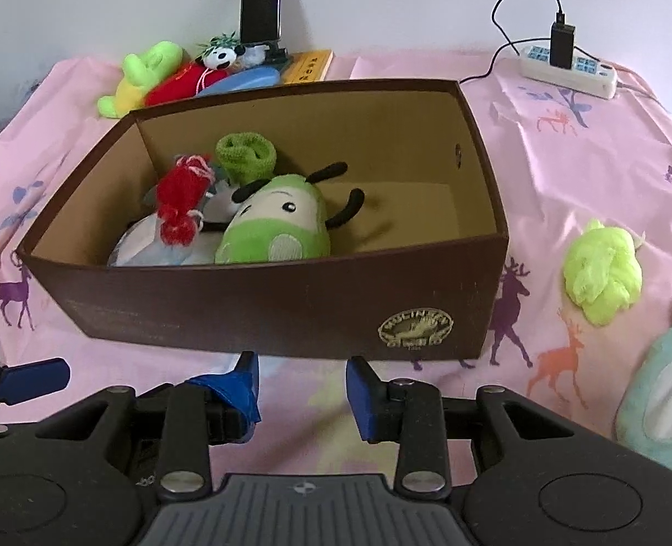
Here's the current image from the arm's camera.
Input: How much farther away does pixel (385, 333) sit than pixel (405, 435)? I need it in inches. A rough figure will do.
Output: 6 inches
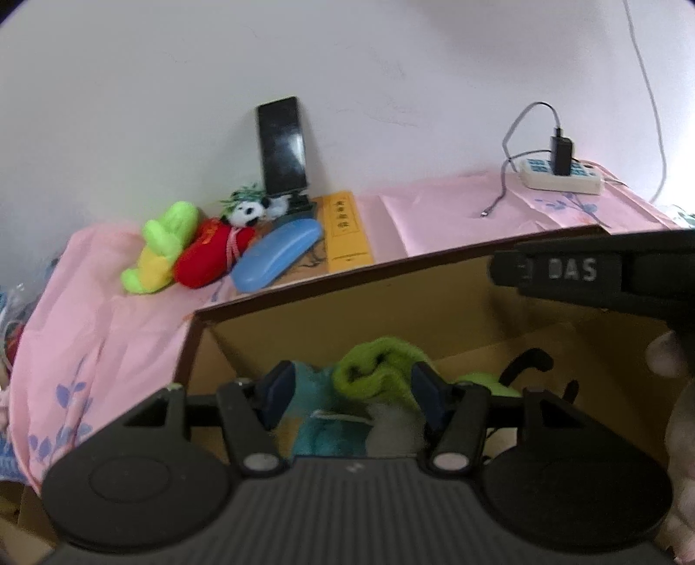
Input: How much farther away does pixel (613, 119) sit than pixel (189, 94)? I need it in inches. A rough figure will do.
Output: 3 inches
